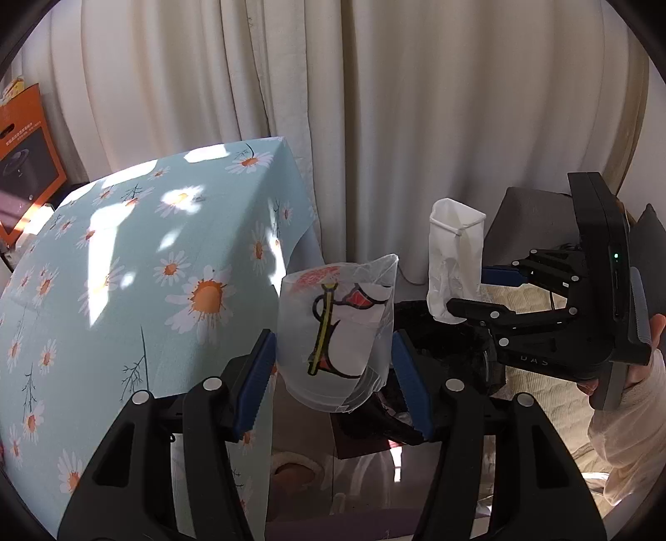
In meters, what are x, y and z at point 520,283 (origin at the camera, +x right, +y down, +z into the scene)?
(0.166, 0.011, 0.181)

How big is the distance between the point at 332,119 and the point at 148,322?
23.99 inches

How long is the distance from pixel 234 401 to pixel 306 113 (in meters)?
0.669

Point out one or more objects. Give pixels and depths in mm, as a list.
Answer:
- plastic cup (337,333): 100 mm

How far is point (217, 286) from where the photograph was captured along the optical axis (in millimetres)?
167

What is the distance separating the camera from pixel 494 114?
52.0 centimetres

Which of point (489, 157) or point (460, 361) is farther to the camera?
point (489, 157)

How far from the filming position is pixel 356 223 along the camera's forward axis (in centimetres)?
87.2

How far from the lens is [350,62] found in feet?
1.540

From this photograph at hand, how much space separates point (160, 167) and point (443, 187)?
74.8 centimetres

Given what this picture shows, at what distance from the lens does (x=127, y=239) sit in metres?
0.208

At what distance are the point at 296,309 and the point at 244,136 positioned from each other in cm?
65.3

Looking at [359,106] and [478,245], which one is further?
[359,106]

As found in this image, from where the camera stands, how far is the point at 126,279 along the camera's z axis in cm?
17.2

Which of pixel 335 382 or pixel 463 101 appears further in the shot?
pixel 463 101

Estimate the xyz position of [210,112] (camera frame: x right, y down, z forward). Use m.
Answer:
(-0.362, -0.472, 0.596)

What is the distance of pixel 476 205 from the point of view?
0.764m

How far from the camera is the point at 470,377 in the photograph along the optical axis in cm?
38.3
